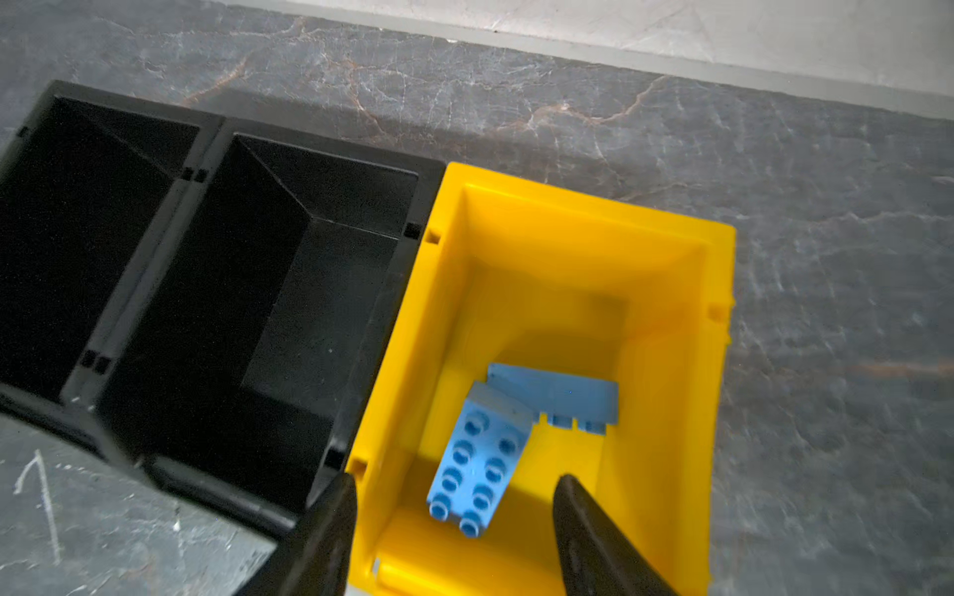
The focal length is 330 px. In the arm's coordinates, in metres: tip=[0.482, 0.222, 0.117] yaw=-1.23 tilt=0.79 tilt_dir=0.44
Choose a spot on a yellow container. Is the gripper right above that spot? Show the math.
Yellow container: pixel (558, 280)
Going straight down, the gripper lands at: (466, 462)
Gap right in the picture ≈ 0.054 m
Gap up in the picture ≈ 0.090 m
Picture right, in the arm's axes = (cos(yaw), sin(yaw)) = (cos(-1.23), sin(-1.23)) = (0.334, -0.942)
Picture up, in the arm's axes = (-sin(yaw), cos(yaw)) = (0.942, 0.334)
Move = gap right × picture right + gap up × picture up = 0.054 × (0.334, -0.942) + 0.090 × (0.942, 0.334) = (0.103, -0.021) m
New position = tip + move = (0.482, 0.222) + (0.103, -0.021) = (0.585, 0.201) m
Distance to move = √(0.103² + (-0.021)²) = 0.105 m
Lined up (within 0.02 m)? 0.105 ≥ 0.02, so no
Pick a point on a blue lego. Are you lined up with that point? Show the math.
Blue lego: pixel (495, 423)
Going straight down, the gripper lands at: (466, 462)
Gap right in the picture ≈ 0.013 m
Gap up in the picture ≈ 0.016 m
Picture right, in the arm's axes = (cos(yaw), sin(yaw)) = (cos(-1.23), sin(-1.23)) = (0.334, -0.942)
Picture up, in the arm's axes = (-sin(yaw), cos(yaw)) = (0.942, 0.334)
Move = gap right × picture right + gap up × picture up = 0.013 × (0.334, -0.942) + 0.016 × (0.942, 0.334) = (0.019, -0.007) m
New position = tip + move = (0.482, 0.222) + (0.019, -0.007) = (0.501, 0.215) m
Distance to move = √(0.019² + (-0.007)²) = 0.02025 m
Lined up (within 0.02 m)? 0.02025 ≥ 0.02, so no
